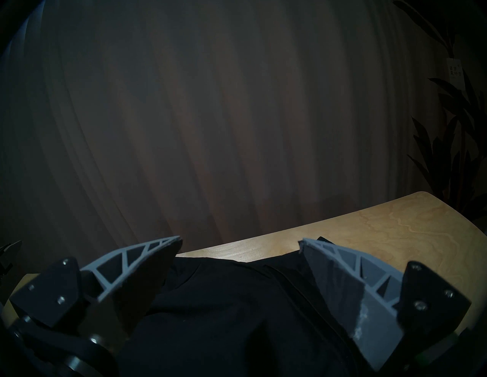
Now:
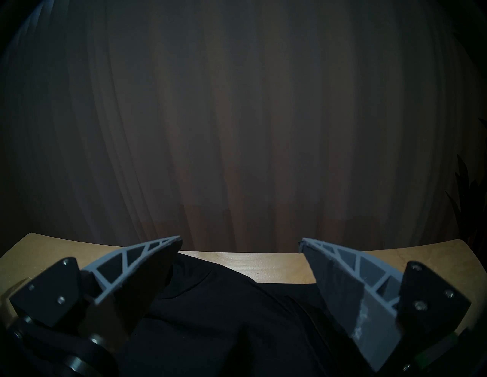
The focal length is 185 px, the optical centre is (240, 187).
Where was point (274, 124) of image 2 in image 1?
[236, 127]
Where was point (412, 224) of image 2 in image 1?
[383, 192]
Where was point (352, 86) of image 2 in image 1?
[300, 79]
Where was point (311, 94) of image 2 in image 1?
[264, 93]
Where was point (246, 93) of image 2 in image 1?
[205, 102]
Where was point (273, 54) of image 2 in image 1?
[223, 62]
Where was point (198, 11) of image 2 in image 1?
[146, 34]
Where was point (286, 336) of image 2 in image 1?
[270, 296]
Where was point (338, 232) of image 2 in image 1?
[316, 213]
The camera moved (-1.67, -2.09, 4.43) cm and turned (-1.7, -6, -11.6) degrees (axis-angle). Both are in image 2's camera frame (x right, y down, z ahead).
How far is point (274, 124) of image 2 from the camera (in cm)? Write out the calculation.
Same point in image 1: (236, 127)
Lens distortion: small
Corrected for the turn = (236, 127) rotated by (1.7, 6, 11.6) degrees = (268, 123)
Parallax in x = 268 - 274 = -6 px, too small to triangulate
Depth by eye: about 72.8 cm
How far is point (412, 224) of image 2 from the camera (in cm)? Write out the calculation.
Same point in image 1: (383, 192)
Lens distortion: too large to triangulate
Depth by eye: about 77.7 cm
